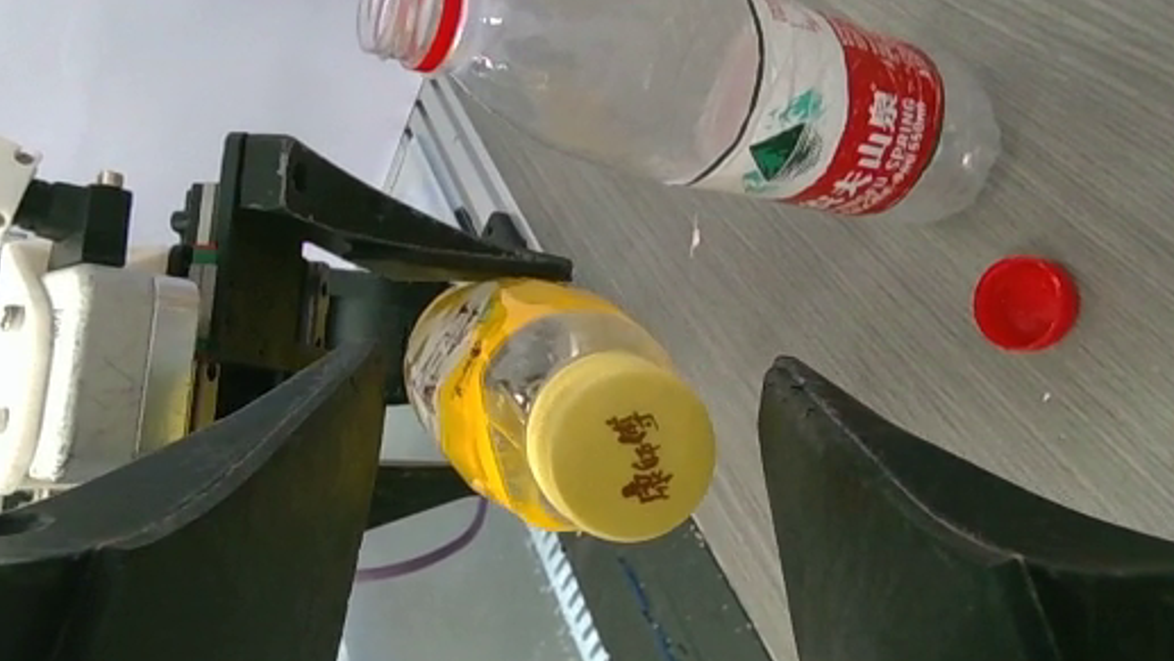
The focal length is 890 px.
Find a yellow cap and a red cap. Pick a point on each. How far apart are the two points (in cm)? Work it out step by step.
Yellow cap: pixel (618, 434), depth: about 15.2 cm
Red cap: pixel (1027, 303), depth: about 29.9 cm
Difference in the image plane: about 14.5 cm
Depth difference = 29.9 - 15.2 = 14.7 cm
Straight-line distance = sqrt(difference in the image plane^2 + depth difference^2) = sqrt(14.5^2 + 14.7^2) = 20.6 cm
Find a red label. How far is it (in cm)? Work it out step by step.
Position in the image: (895, 94)
Edge pixels: (853, 214), (893, 39)
Apparent size = sqrt((893 - 853)^2 + (214 - 39)^2) = 180 px
Physical size: about 5.8 cm
Depth = focal length * physical size / apparent size = 890 * 5.8 / 180 = 28.7 cm
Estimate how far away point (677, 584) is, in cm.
43.9
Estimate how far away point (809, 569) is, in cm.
11.3
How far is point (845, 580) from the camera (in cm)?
9.8
